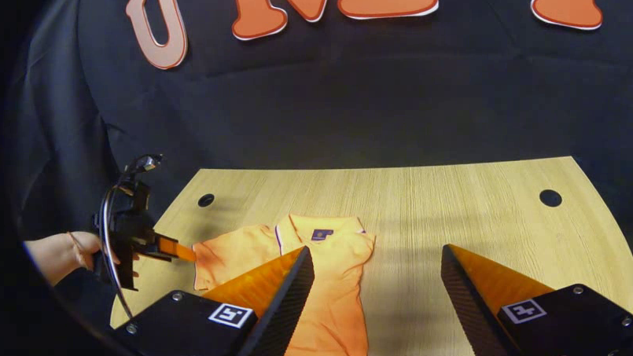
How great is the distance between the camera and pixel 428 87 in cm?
36.9

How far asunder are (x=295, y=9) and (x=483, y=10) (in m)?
0.293

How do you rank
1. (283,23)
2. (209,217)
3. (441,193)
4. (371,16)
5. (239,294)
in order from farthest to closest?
(209,217)
(441,193)
(283,23)
(371,16)
(239,294)

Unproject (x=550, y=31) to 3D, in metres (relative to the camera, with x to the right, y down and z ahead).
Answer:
(0.346, -0.249, 0.194)

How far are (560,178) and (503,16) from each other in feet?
1.358

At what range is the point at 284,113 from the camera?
513mm

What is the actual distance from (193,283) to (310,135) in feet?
1.436

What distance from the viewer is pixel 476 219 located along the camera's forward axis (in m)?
0.386

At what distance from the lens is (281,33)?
0.362 metres

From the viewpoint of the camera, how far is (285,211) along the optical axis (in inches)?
21.62

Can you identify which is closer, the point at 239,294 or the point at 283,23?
the point at 239,294

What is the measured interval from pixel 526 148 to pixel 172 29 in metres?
0.843

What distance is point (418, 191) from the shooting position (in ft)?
1.605

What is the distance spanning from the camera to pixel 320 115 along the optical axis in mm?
491

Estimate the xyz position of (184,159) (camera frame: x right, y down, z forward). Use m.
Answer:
(-0.458, -0.054, 0.785)

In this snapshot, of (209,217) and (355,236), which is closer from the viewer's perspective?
(355,236)

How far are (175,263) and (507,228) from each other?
0.668 m

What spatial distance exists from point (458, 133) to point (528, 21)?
11.10 inches

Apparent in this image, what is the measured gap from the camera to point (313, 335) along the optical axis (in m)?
0.286

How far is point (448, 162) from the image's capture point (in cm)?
50.4

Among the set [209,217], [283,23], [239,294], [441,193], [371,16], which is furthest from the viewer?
[209,217]

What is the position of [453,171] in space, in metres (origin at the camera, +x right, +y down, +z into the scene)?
(0.297, -0.010, 0.497)

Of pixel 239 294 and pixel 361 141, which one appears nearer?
pixel 239 294
